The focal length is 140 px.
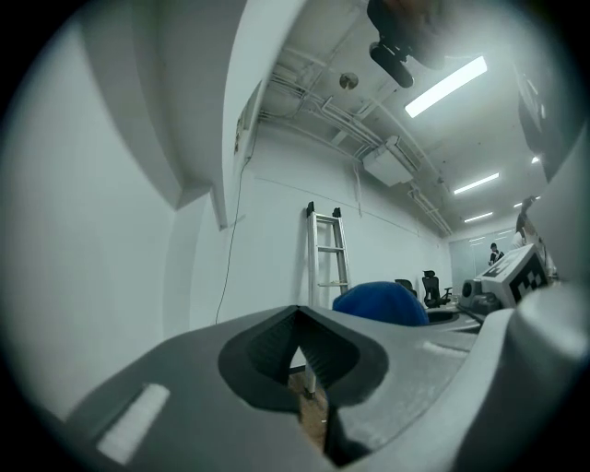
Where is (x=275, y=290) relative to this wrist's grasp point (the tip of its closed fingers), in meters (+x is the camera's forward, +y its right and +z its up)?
(1.163, -0.219, -0.466)

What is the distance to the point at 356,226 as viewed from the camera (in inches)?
76.04

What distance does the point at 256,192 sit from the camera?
4.535 feet

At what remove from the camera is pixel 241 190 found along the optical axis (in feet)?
4.19

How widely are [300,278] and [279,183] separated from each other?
1078 millimetres

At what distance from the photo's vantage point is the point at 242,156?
110.2 cm

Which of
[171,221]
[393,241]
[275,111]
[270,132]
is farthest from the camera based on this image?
[393,241]

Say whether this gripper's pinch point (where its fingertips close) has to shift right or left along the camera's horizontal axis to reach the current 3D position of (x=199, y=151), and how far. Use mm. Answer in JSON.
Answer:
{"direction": "left", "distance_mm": 318}

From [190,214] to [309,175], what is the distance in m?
1.57

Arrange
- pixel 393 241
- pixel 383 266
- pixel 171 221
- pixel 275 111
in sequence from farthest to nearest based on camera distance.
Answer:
1. pixel 393 241
2. pixel 383 266
3. pixel 275 111
4. pixel 171 221

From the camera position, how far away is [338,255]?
1.47 meters

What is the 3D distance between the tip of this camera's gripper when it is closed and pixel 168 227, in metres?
0.57

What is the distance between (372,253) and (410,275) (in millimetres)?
1500

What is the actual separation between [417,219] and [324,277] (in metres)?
3.62

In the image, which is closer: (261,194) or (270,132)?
(261,194)

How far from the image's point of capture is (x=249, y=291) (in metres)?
1.17

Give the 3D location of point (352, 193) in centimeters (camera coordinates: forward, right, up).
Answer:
(204.9, 87.2, 68.9)

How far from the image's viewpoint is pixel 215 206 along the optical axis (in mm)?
687

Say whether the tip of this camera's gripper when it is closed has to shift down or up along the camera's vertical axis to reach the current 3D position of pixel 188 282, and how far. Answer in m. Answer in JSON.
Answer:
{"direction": "down", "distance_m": 0.115}

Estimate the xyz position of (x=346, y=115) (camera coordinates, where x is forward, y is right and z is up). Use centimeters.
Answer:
(142.5, 64.2, 159.3)

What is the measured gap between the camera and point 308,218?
5.006ft

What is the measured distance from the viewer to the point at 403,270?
7.684ft

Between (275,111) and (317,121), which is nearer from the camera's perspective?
(275,111)

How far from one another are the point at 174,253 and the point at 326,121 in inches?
84.80

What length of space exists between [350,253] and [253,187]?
1.44 m

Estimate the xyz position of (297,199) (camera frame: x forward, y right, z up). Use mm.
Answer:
(1588, 1, 435)
